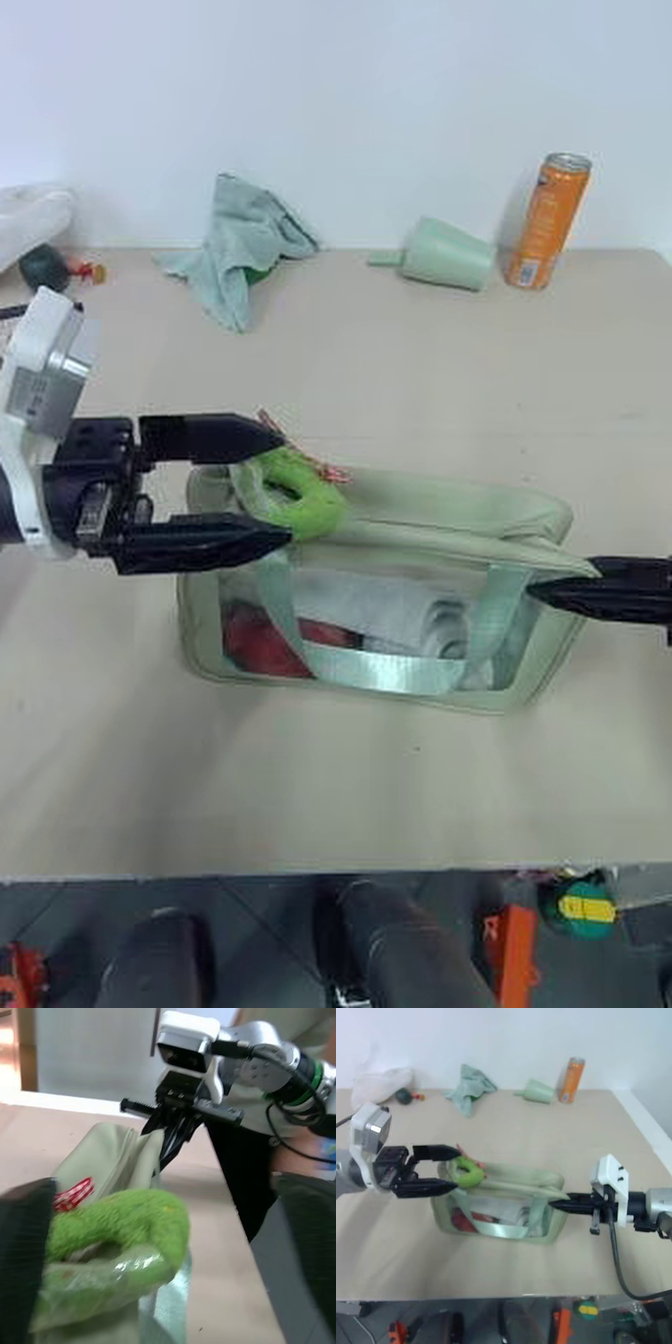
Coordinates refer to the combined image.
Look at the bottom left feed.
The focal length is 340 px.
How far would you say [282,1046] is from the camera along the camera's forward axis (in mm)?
369

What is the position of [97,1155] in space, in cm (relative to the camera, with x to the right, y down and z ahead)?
(-4.8, -1.4, 22.4)

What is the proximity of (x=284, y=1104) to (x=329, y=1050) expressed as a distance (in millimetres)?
250

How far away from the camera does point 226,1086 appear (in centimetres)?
38.1

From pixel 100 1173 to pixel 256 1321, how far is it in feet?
0.656

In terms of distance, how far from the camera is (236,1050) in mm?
291

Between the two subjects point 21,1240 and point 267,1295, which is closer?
point 21,1240

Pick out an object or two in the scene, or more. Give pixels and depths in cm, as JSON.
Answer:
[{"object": "keychain", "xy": [112, 1229], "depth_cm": 12.7}]

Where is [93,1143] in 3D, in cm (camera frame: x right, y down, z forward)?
(-5.1, -2.3, 23.1)

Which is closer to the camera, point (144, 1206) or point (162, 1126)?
point (144, 1206)

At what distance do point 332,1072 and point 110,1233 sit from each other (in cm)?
37.7

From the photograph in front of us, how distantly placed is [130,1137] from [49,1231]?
170mm

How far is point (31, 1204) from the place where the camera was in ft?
0.258

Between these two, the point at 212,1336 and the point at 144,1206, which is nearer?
the point at 144,1206

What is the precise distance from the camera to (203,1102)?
1.031ft

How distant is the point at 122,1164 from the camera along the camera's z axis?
0.232 metres

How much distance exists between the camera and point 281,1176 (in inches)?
3.98

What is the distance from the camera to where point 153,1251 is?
117mm
